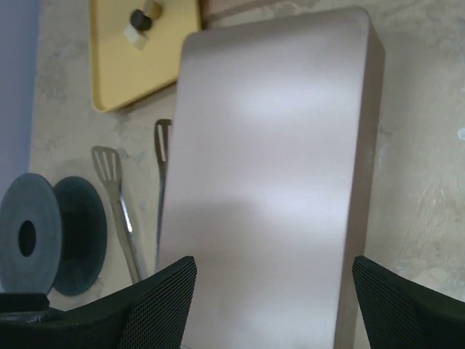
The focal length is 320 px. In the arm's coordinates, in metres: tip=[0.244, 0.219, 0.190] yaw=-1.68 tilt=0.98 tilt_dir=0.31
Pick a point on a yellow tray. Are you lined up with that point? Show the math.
Yellow tray: at (132, 71)
Where the gripper would land, going straight down: (374, 241)
Error right in the picture ≈ -0.326 m
Error up in the picture ≈ 0.236 m
Picture right, in the arm's axes = (cos(yaw), sin(yaw)) = (cos(-1.68), sin(-1.68)) = (-0.109, -0.994)
Picture up, in the arm's axes = (-sin(yaw), cos(yaw)) = (0.994, -0.109)
Move = error right × picture right + error up × picture up = -0.326 × (-0.109, -0.994) + 0.236 × (0.994, -0.109) = (0.270, 0.298) m
New position = tip + move = (0.244, 0.219) + (0.270, 0.298) = (0.514, 0.517) m
Distance to move = √(0.270² + 0.298²) = 0.402 m
Lined up (within 0.02 m)? 0.402 ≥ 0.02, so no
